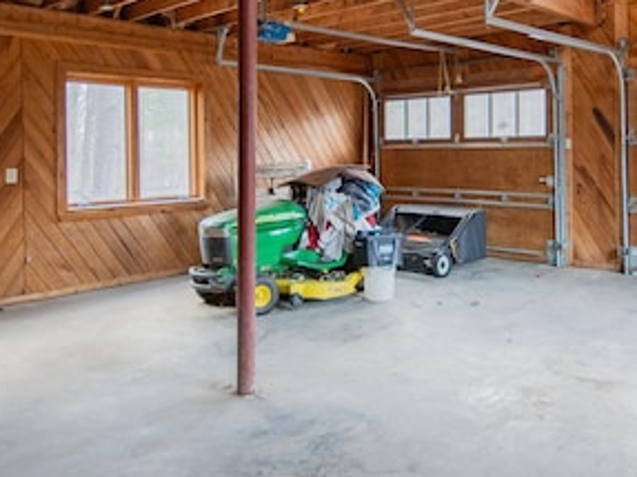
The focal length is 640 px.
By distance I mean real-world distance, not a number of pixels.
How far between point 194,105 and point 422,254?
3227mm

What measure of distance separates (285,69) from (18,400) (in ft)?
16.7

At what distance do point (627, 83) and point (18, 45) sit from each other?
249 inches

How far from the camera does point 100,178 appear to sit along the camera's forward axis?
7206 mm

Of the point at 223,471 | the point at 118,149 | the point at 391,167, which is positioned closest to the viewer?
the point at 223,471

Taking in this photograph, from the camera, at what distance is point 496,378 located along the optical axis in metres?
3.92

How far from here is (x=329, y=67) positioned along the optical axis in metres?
8.94

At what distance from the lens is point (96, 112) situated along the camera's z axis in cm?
710

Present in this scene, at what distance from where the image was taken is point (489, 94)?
815 centimetres

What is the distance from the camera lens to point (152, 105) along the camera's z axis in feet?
24.4

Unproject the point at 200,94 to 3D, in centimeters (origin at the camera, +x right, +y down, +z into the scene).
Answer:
(-136, -175, 767)

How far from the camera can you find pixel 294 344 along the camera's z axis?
485 cm

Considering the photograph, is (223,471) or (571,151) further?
(571,151)

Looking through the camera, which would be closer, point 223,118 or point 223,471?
point 223,471

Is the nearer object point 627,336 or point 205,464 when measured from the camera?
point 205,464

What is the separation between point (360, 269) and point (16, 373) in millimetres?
2925

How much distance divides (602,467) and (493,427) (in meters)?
0.59

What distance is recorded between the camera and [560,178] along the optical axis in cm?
729

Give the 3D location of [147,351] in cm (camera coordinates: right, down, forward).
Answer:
(-116, 75, 488)

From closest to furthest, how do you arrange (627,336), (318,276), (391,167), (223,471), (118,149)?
(223,471)
(627,336)
(318,276)
(118,149)
(391,167)

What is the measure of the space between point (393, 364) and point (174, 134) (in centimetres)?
451

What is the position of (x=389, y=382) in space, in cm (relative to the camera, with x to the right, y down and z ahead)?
(45, 84, 397)

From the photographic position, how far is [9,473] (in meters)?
3.22
